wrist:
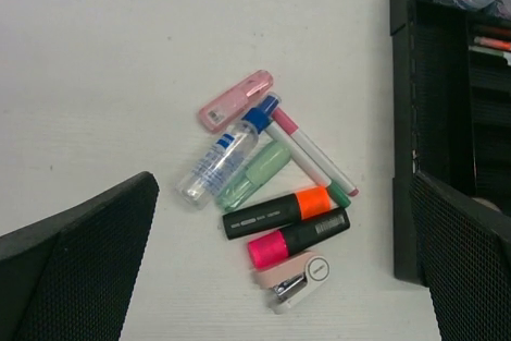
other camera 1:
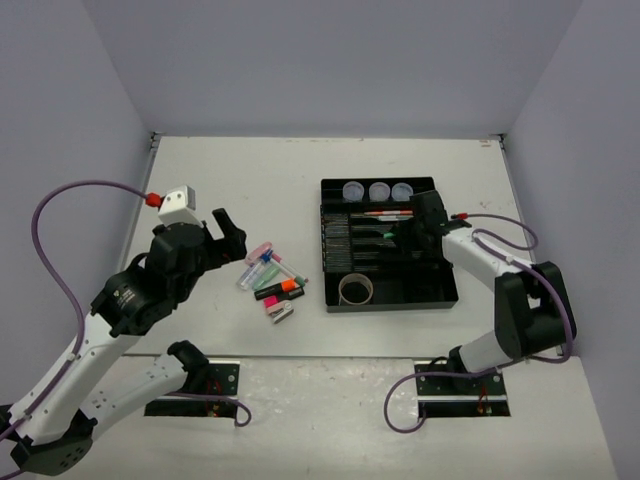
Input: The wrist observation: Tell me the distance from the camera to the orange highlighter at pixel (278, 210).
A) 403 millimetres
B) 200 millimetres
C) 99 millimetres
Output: A) 403 millimetres
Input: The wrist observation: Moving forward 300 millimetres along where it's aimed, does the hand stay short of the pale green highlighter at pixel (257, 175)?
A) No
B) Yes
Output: A) No
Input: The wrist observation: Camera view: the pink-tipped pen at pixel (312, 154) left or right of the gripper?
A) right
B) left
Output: A) right
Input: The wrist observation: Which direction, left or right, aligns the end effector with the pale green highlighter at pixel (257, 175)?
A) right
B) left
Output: B) left
